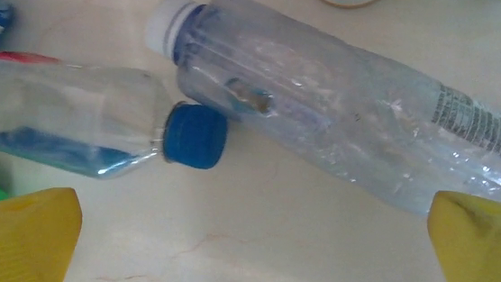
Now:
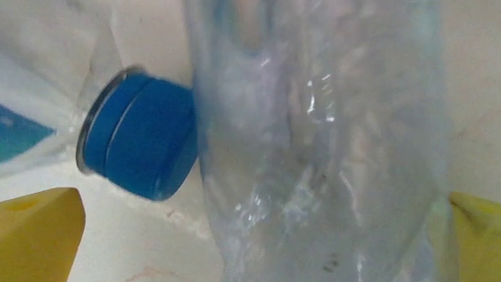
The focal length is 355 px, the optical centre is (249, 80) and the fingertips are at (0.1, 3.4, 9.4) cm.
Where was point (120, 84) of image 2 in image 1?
[176, 110]
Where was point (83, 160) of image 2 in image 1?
[167, 155]
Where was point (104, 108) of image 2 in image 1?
[172, 123]
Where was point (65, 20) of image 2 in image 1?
[138, 86]
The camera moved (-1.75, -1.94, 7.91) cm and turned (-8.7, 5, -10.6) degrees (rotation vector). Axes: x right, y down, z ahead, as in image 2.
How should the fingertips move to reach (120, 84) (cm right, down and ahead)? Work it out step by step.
In image 1: (176, 110)
Lens distortion: small
With the camera's turn undone = (176, 110) rotated by (8.7, -5, 10.6) degrees = (144, 39)
Parallax in y = 39 - 84 = -45 px
Pixels from centre = 39 - 80 = -41 px
Depth = (focal length × move down - pixels from centre × move ahead) / parallax = (355 × (-1.94) - (-41) × 7.91) / (-45) = (-688.7 - (-324.31)) / (-45) = -364.39 / (-45) = 8.1 cm
Right of the camera = (x - centre x) × depth / focal length = (120 - 249) × 8.1 / 355 = -2.9 cm
Down from the camera = (y - centre y) × depth / focal length = (84 - 80) × 8.1 / 355 = 0.1 cm
Offset = (right, down, depth) - fingertips = (-2.9, 0.1, 8.1) - (0.1, 3.4, 9.4) = (-3.0, -3.3, -1.3) cm
Between the fingers? no
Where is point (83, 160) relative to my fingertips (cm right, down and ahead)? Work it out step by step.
In image 1: (167, 155)
Lens distortion: small
With the camera's turn undone = (167, 155) rotated by (8.7, -5, 10.6) degrees = (128, 82)
Parallax in y = 82 - 160 = -78 px
Pixels from centre = 82 - 80 = 2 px
Depth = (focal length × move down - pixels from centre × move ahead) / parallax = (355 × (-1.94) - 2 × 7.91) / (-78) = (-688.7 - 15.82) / (-78) = -704.52 / (-78) = 9.0 cm
Right of the camera = (x - centre x) × depth / focal length = (83 - 249) × 9.0 / 355 = -4.2 cm
Down from the camera = (y - centre y) × depth / focal length = (160 - 80) × 9.0 / 355 = 2.0 cm
Offset = (right, down, depth) - fingertips = (-4.2, 2.0, 9.0) - (0.1, 3.4, 9.4) = (-4.3, -1.4, -0.4) cm
Between the fingers? maybe
